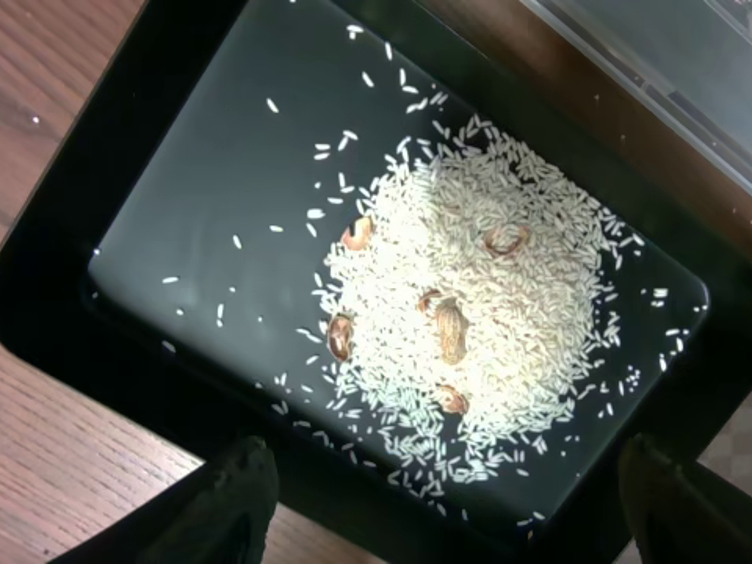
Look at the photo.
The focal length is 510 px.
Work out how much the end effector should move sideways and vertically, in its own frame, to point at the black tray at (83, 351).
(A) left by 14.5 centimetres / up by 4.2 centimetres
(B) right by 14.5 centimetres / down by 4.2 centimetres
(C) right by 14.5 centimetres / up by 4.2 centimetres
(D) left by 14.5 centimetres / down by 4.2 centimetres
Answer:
D
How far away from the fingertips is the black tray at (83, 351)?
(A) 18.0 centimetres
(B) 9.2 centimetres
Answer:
A
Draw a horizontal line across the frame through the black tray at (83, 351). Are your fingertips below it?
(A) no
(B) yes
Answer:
B
